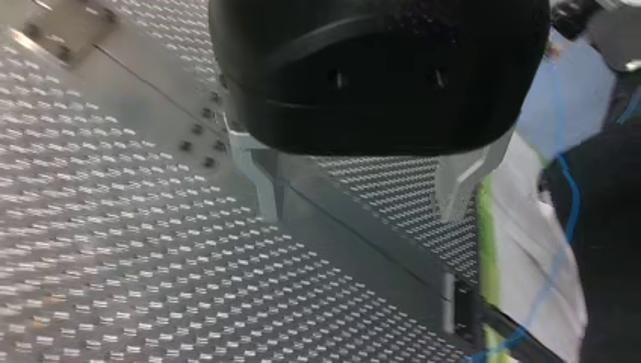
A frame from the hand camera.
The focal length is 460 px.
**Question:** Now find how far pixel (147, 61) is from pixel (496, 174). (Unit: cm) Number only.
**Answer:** 80.0

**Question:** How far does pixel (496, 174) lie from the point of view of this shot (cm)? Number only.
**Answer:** 104.2

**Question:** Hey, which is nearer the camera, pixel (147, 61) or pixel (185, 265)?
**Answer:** pixel (185, 265)

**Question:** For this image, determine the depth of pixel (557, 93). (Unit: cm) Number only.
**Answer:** 145.4

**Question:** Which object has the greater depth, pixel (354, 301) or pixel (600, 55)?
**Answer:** pixel (600, 55)

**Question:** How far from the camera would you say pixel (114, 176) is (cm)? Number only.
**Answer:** 41.6

